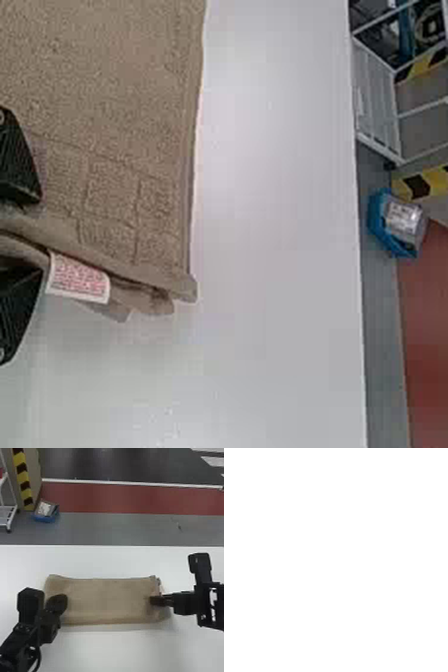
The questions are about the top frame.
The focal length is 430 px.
(1) Measured side to side, is the white tag at [79, 278] larger than 0.035 m?
Solution: No.
(2) how long the white tag at [79, 278] is in m? Roughly is fine.
Solution: 0.03 m.
